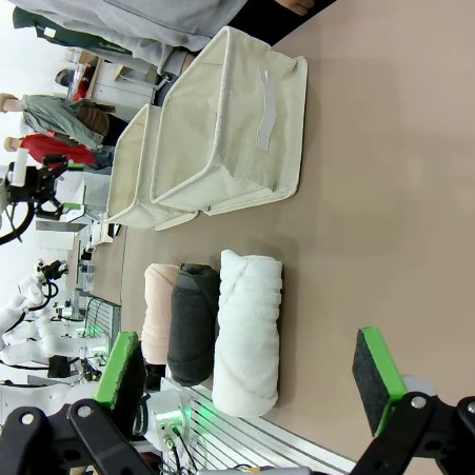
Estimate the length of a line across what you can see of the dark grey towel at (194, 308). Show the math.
Physical size ~ 21.0 cm
Edge pixels: (189, 386), (197, 265)
Size in the image = sqrt((197 - 189)**2 + (386 - 265)**2) = 121 px
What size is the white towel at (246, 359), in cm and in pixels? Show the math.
Physical size ~ 20.6 cm
Edge pixels: (244, 416), (250, 256)
Size in the image = sqrt((250 - 244)**2 + (416 - 256)**2) = 160 px
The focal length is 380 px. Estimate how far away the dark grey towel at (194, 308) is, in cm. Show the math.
Depth = focal length * physical size / size in the image = 380 * 21.0 / 121 = 66.0 cm
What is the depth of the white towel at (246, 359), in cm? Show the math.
Depth = focal length * physical size / size in the image = 380 * 20.6 / 160 = 48.9 cm
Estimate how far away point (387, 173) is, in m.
0.39
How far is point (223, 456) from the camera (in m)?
0.85
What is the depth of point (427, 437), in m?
0.09
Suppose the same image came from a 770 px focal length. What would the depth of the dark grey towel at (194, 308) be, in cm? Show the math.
Depth = focal length * physical size / size in the image = 770 * 21.0 / 121 = 133.6 cm
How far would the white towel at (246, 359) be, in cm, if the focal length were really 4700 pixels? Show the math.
Depth = focal length * physical size / size in the image = 4700 * 20.6 / 160 = 605.1 cm
